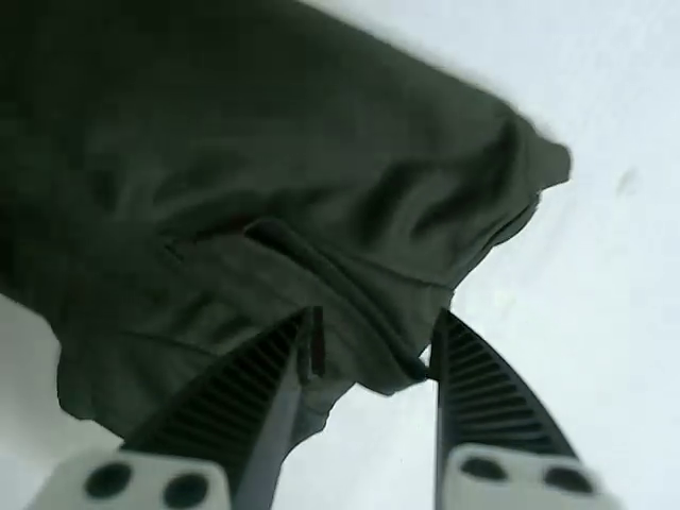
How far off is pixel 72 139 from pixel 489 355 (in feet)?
0.586

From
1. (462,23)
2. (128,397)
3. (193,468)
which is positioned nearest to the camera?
(193,468)

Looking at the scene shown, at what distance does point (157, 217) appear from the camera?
20.0 centimetres

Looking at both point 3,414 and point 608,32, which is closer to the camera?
point 608,32

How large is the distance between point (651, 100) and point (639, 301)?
0.091 metres

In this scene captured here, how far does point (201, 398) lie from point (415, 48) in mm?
151

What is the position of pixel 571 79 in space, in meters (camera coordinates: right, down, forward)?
(0.087, -0.070, 0.190)

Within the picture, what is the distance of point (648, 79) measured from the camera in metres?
0.191

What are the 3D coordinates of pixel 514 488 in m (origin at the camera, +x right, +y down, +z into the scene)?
(0.024, 0.035, 0.071)

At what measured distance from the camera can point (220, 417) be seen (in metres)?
0.091

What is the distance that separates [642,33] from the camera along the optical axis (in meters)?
0.185

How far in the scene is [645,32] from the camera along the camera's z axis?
7.28 inches

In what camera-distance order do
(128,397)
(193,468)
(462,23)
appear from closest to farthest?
(193,468) → (462,23) → (128,397)

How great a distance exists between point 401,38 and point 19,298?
0.201 meters

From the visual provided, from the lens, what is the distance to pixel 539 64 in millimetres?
188

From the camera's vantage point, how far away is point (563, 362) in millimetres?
236

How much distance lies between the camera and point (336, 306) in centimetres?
21.3

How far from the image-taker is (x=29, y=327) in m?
0.224

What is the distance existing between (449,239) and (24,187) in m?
0.176

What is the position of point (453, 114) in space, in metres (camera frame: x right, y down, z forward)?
(0.041, -0.057, 0.193)

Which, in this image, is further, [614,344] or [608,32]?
[614,344]

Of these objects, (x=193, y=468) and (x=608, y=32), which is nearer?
(x=193, y=468)

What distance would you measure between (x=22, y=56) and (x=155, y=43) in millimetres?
53
